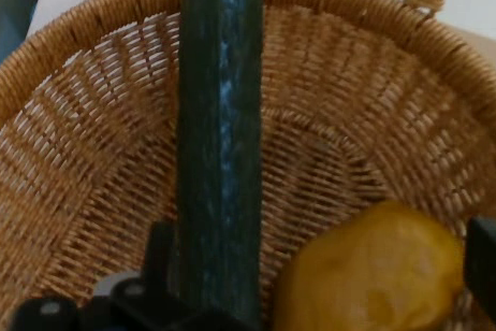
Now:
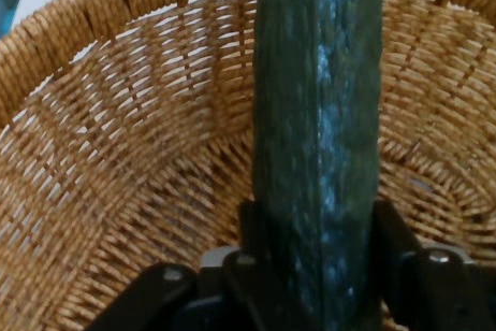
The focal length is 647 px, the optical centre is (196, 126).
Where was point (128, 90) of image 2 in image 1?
[107, 86]
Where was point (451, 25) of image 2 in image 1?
[328, 27]
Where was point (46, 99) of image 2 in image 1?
[47, 92]
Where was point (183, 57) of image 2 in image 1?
[145, 60]
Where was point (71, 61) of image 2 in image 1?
[63, 65]
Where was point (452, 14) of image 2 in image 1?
[326, 20]
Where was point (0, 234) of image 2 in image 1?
[19, 188]
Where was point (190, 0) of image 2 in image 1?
[146, 19]
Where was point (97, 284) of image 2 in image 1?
[88, 222]
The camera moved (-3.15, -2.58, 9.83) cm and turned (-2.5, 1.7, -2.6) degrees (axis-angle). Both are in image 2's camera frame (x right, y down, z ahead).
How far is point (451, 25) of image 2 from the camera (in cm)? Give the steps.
Same point in image 1: (328, 27)
Lens distortion: small
Without the rotation = (328, 27) rotated by (2.5, -1.7, 2.6) degrees = (314, 4)
Shift in x = 314 - 451 = -137 px
Pixels from centre = 314 - 196 = 118 px
Depth = (focal length · move right - pixels from centre · move ahead) / shift = (647 · (-3.15) - 118 · 9.83) / (-137) = (-2038.05 - 1159.94) / (-137) = -3197.99 / (-137) = 23.3 cm
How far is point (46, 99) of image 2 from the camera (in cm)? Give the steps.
Same point in image 1: (47, 92)
Lens distortion: small
Without the rotation = (47, 92) rotated by (2.5, -1.7, 2.6) degrees = (28, 56)
Shift in y = 56 - 99 = -43 px
Pixels from centre = 56 - 126 = -70 px
Depth = (focal length · move down - pixels from centre · move ahead) / shift = (647 · (-2.58) - (-70) · 9.83) / (-43) = (-1669.26 - (-688.1)) / (-43) = -981.16 / (-43) = 22.8 cm
